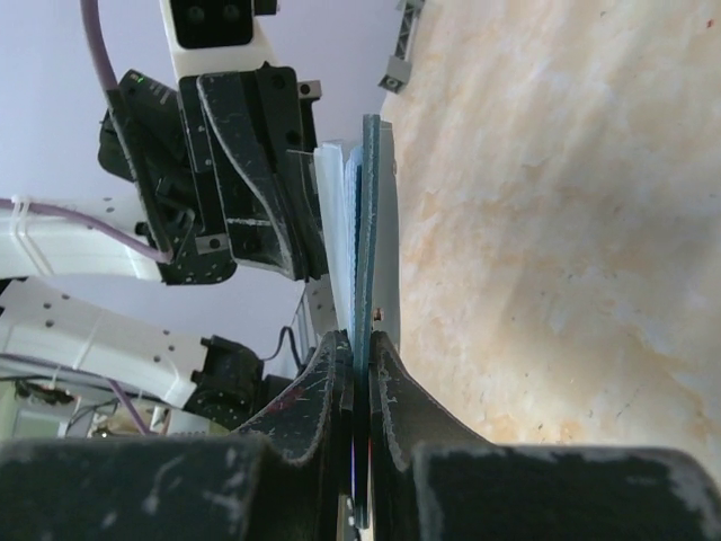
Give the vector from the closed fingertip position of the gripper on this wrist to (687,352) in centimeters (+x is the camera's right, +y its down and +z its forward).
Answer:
(11.6, 0.8, 2.0)

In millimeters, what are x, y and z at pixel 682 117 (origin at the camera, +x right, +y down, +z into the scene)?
(135, -64, 199)

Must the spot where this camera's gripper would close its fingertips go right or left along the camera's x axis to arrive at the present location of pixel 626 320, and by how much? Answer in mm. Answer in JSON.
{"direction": "right", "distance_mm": 110}

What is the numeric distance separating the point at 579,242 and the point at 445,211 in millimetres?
172

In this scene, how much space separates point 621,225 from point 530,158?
101 millimetres

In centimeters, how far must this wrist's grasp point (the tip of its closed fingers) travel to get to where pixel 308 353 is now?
55.7

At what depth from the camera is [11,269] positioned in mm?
401

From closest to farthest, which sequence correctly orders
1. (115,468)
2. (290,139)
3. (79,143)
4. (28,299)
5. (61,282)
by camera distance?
(115,468)
(290,139)
(28,299)
(79,143)
(61,282)

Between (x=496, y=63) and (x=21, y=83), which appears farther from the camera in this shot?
(x=21, y=83)

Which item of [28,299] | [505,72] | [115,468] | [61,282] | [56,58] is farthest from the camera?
[61,282]

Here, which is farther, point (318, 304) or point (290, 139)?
point (318, 304)

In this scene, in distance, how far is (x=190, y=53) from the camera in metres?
0.27

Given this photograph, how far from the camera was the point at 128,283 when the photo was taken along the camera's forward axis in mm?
820

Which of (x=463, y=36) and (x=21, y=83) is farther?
(x=21, y=83)

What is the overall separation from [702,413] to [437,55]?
0.47 meters

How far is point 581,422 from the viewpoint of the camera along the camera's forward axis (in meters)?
0.20

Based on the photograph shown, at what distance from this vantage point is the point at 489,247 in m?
0.32

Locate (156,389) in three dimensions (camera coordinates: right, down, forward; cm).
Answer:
(-21.2, 12.3, 50.9)

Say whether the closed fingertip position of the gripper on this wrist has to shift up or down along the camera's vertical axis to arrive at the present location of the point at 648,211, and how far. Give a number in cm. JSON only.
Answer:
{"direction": "up", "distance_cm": 4.7}

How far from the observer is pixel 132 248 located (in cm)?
37.5

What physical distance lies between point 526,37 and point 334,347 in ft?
1.05

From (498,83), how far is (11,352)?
1.613 ft

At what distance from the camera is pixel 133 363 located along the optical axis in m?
0.49

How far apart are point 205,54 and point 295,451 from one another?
0.26m

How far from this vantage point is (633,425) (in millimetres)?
182

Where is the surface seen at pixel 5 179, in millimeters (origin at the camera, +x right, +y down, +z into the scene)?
(-522, -133, 725)

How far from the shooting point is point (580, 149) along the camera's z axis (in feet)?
0.84
